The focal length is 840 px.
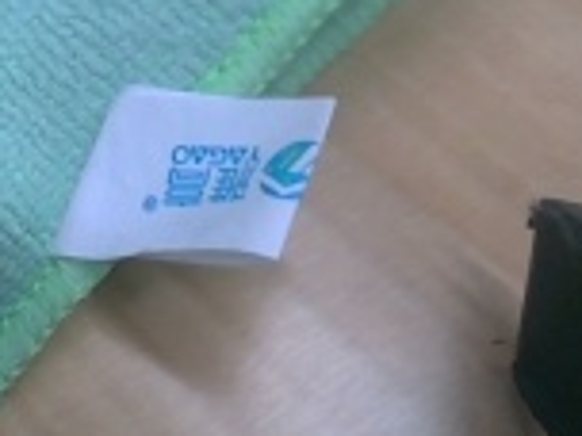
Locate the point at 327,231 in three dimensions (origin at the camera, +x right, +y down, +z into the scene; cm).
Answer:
(0.4, 0.2, 11.4)

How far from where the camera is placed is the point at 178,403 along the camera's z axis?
102 millimetres

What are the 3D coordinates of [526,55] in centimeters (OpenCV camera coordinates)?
(3.4, -2.4, 13.0)

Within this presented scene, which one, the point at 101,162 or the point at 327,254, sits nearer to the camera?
the point at 101,162

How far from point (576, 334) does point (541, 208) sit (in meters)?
0.014

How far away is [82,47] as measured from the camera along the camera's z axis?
0.308 ft

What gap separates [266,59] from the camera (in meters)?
0.093

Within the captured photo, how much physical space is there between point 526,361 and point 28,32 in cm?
7.1

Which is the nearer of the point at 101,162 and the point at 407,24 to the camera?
the point at 101,162

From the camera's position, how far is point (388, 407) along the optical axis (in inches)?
4.16

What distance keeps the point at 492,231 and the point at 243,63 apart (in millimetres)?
44

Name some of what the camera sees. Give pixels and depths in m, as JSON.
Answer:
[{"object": "small white label", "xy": [201, 181], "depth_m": 0.088}]

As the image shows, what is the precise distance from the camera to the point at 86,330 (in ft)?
0.340

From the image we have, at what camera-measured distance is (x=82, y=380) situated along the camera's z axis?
10.2 cm

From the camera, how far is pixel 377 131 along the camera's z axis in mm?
121

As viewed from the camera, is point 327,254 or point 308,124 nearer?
point 308,124

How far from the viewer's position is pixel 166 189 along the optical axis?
87mm

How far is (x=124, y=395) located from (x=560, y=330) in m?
0.050
